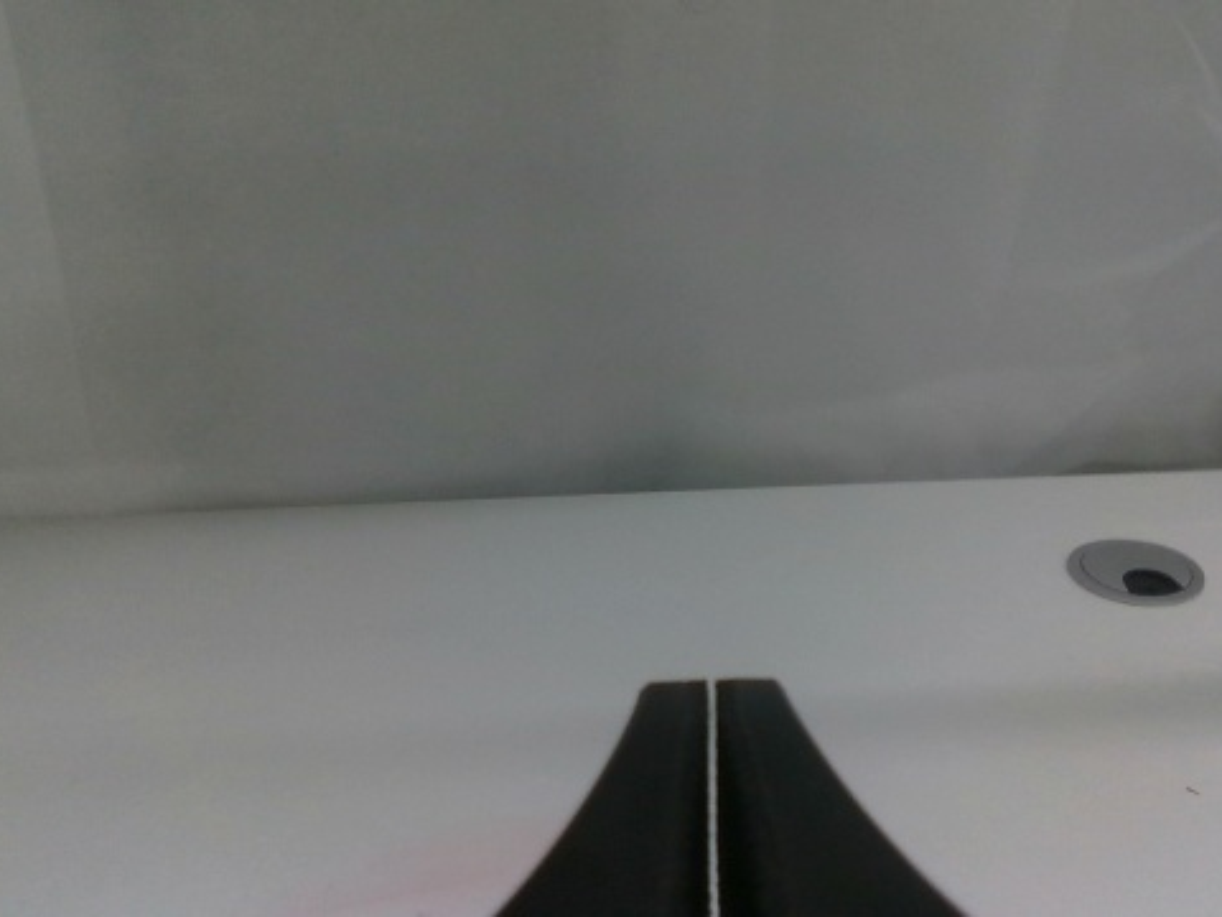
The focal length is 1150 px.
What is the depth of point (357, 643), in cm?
48.2
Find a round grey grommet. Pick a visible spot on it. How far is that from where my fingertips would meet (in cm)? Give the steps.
Where the fingertips would meet: at (728, 775), depth ≈ 11.9 cm
Round grey grommet: at (1129, 571), depth ≈ 51.2 cm
Ahead = object depth − fingertip depth = 51.2 − 11.9 = 39.3 cm
Right of the fingertips ≈ 20.2 cm
Down from the fingertips ≈ 1.5 cm
Distance = √(ahead² + right² + down²) = √(39.3² + 20.2² + 1.5²) = 44.2 cm
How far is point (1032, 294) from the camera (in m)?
0.599
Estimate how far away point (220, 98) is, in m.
0.516
